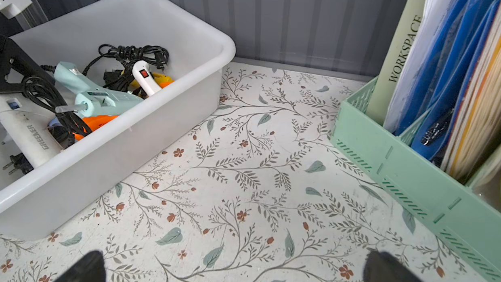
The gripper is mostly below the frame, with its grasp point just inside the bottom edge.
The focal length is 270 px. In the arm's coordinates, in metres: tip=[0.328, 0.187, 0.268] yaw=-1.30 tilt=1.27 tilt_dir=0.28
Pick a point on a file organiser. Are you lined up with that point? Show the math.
File organiser: pixel (476, 235)
Spot straight below the gripper: below the picture
Offset right in the picture: about 0.246 m
Offset up in the picture: about 0.094 m
Picture right, in the arm's axes = (cos(yaw), sin(yaw)) = (cos(-1.30), sin(-1.30)) = (0.267, -0.964)
Picture up, in the arm's axes = (-sin(yaw), cos(yaw)) = (0.964, 0.267)
Move = offset right * picture right + offset up * picture up = 0.246 * (0.267, -0.964) + 0.094 * (0.964, 0.267) = (0.156, -0.212) m
Goal = tip + move = (0.328, 0.187) + (0.156, -0.212) = (0.484, -0.025) m
Distance to move = sqrt(0.156^2 + (-0.212)^2) = 0.263 m
Lined up (within 0.02 m)? 0.263 >= 0.02, so no
